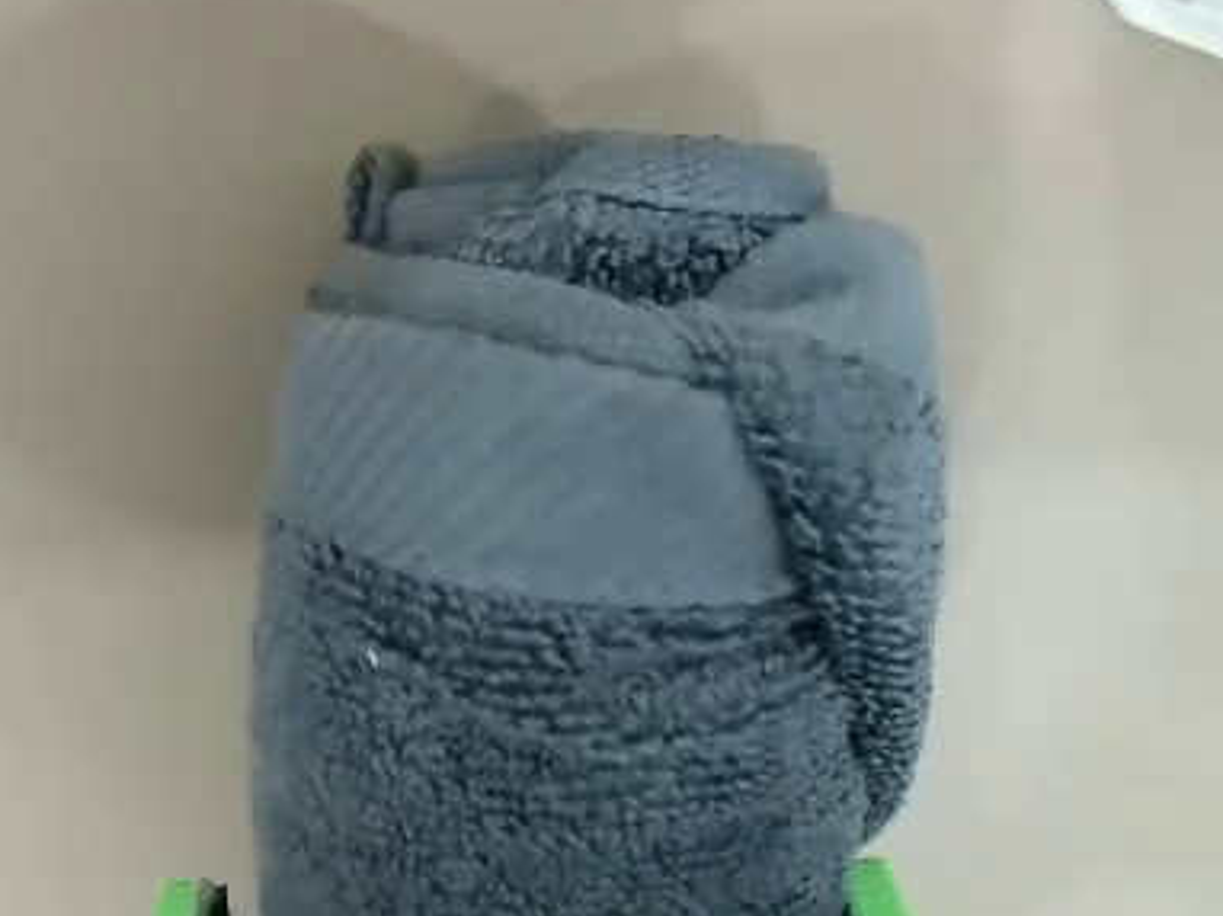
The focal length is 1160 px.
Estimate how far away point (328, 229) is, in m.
0.157
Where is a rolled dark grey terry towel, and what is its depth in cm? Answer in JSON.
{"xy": [587, 767], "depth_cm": 11.3}
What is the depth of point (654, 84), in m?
0.165
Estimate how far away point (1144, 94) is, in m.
0.195
